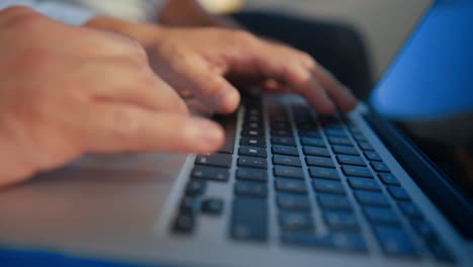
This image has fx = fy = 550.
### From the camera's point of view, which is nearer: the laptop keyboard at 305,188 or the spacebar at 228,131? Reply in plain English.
The laptop keyboard is closer.

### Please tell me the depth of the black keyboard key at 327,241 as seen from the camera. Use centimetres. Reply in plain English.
The black keyboard key at 327,241 sits about 20.0cm away.

